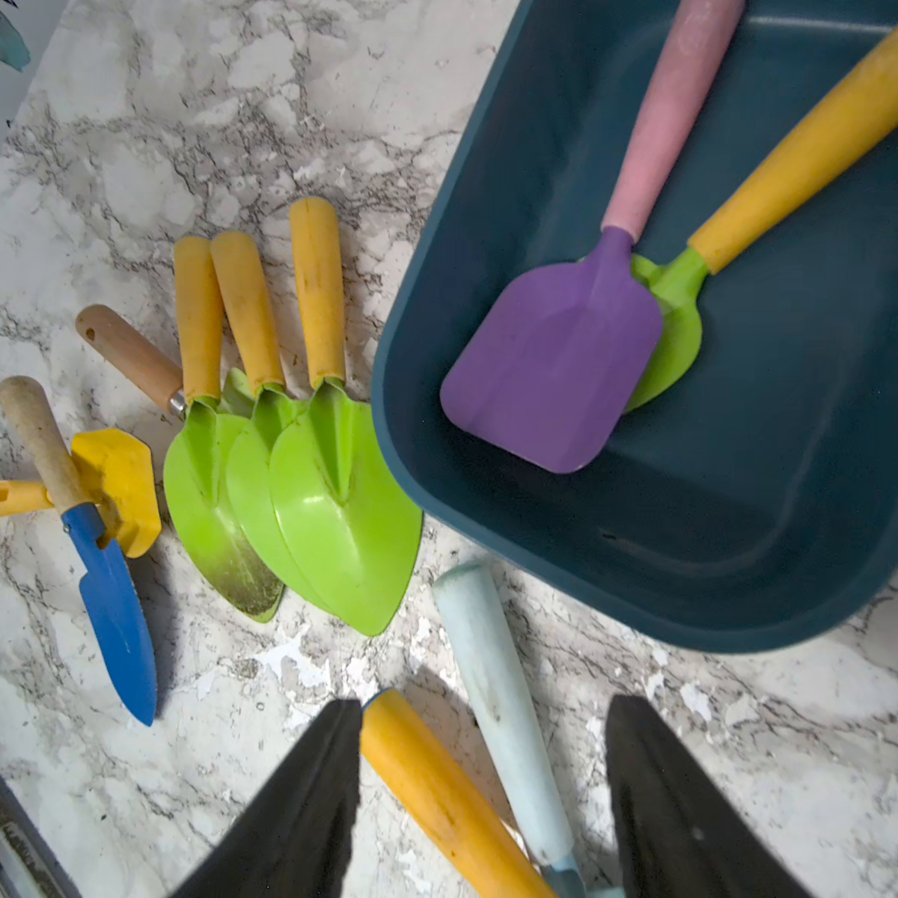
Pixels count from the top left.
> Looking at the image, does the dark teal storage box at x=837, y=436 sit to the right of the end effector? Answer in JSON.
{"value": true}
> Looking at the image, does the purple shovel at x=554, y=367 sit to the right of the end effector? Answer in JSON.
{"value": true}
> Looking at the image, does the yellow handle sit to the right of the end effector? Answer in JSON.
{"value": true}
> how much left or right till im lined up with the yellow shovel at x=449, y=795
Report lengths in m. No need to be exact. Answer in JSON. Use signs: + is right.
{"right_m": -0.01}
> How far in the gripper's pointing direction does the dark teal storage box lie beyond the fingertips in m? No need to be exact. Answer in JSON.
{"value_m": 0.10}
